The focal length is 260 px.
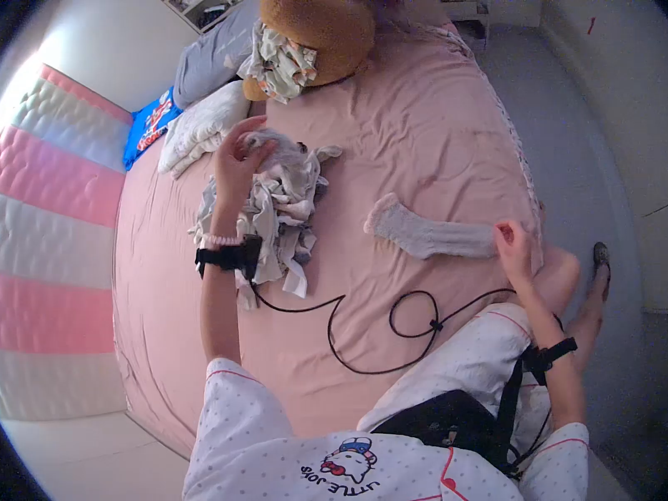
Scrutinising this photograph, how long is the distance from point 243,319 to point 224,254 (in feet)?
1.058

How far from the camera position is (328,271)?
0.558 meters

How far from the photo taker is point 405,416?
34.6 cm

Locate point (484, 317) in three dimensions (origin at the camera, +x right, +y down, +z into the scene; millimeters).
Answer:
(274, 125, 403)

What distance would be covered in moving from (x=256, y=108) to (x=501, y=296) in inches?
34.57

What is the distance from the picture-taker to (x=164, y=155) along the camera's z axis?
0.797 m

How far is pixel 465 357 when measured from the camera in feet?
1.165

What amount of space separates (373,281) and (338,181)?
0.799 feet

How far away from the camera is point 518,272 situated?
33.8cm

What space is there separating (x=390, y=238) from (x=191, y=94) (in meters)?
0.938

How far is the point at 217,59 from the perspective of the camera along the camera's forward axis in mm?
678

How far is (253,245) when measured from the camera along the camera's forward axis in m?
0.392

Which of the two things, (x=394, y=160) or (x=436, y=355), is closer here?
(x=436, y=355)

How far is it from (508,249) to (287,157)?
1.234 feet

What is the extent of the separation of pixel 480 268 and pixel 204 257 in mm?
493

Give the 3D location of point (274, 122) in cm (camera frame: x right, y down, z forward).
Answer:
(-18.6, -38.5, 69.2)

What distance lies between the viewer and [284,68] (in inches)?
20.31

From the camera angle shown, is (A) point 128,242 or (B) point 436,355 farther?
(A) point 128,242

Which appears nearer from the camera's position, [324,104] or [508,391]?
[508,391]

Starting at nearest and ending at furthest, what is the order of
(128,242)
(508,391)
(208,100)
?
(508,391) < (208,100) < (128,242)

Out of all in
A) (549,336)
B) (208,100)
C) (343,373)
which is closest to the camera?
(549,336)

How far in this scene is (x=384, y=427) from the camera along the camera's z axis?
0.350m

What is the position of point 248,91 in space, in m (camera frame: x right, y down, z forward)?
(-0.254, -0.456, 0.612)
